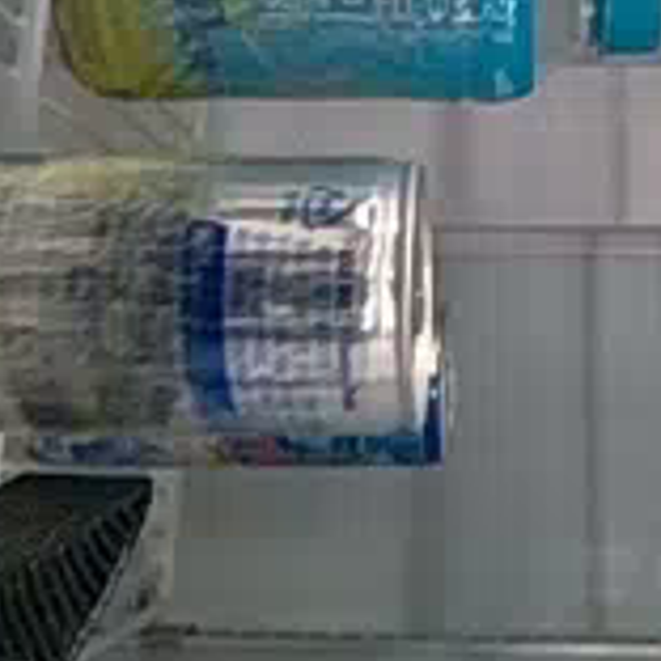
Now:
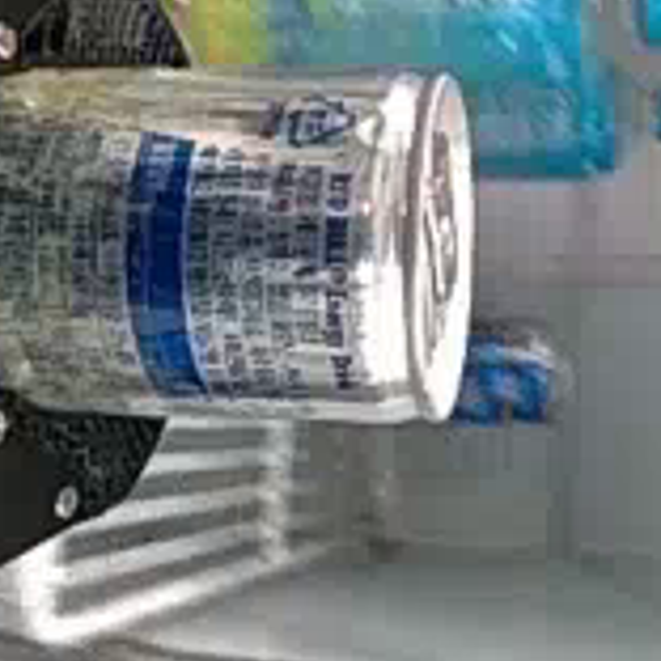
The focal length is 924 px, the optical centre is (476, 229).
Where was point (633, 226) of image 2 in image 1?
[519, 189]
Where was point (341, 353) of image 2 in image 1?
moved
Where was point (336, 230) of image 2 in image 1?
moved
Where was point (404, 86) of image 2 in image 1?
moved
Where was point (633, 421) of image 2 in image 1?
[516, 447]
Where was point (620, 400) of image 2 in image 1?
[500, 419]
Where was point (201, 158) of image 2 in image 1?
moved
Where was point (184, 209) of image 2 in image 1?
moved
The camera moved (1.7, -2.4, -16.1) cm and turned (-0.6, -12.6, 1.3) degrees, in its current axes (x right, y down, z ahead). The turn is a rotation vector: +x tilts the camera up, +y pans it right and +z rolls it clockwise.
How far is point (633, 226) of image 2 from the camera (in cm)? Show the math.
Same point in image 1: (519, 189)
Lens distortion: small
Corrected for the turn = (519, 189) rotated by (0.6, 12.6, -1.3) degrees = (727, 174)
Shift in x = 727 - 633 = 94 px
Pixels from centre = 727 - 476 = 251 px
Depth = (focal length * move right - pixels from centre * move ahead) / shift = (924 * 1.7 - 251 * (-16.1)) / 94 = (1570.8 - (-4041.1)) / 94 = 5611.9 / 94 = 59.7 cm
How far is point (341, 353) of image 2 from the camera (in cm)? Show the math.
Same point in image 1: it moved, so can't triangulate
Depth: about 12.0 cm
